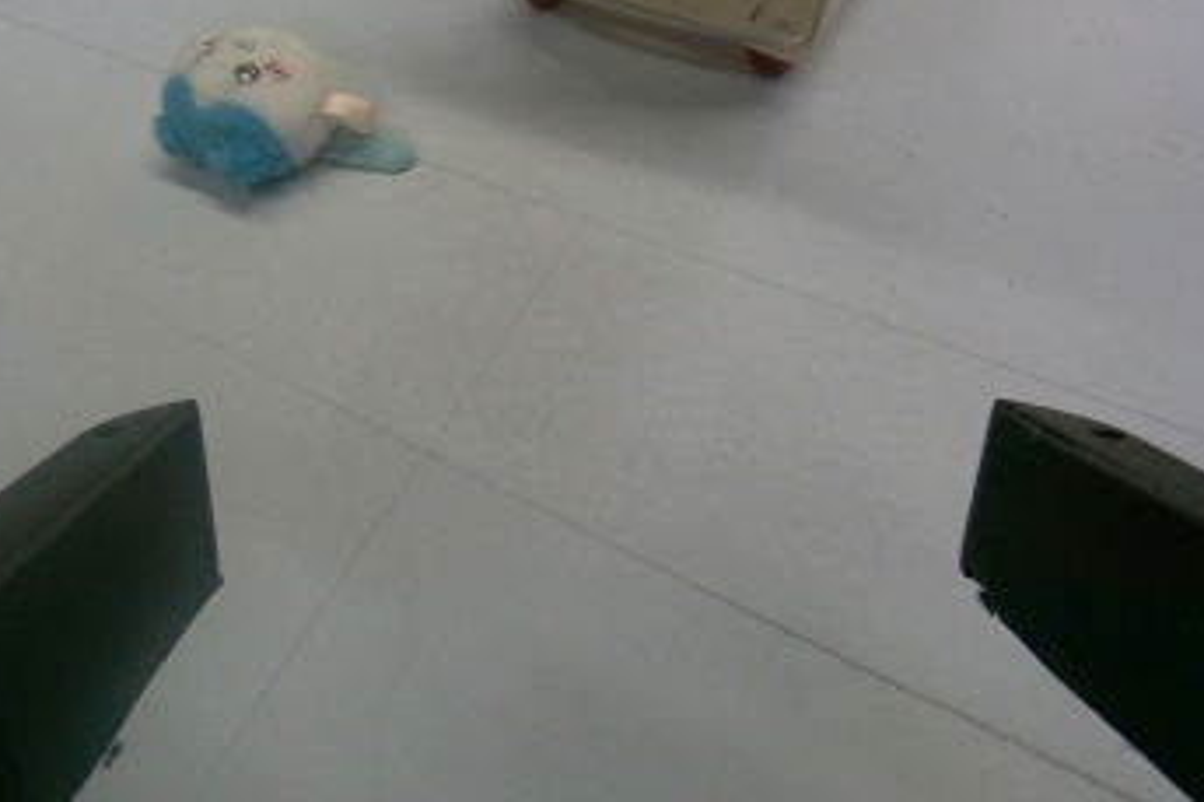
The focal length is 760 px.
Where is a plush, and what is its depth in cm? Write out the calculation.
Position in the image: (257, 117)
Edges: (271, 30), (288, 176)
Apparent size = sqrt((288 - 271)^2 + (176 - 30)^2) = 147 px
Actual size ≈ 4.9 cm
Depth = focal length * actual size / apparent size = 760 * 4.9 / 147 = 25.3 cm
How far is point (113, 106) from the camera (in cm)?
28.9
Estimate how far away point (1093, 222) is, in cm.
22.6
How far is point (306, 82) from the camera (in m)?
0.243
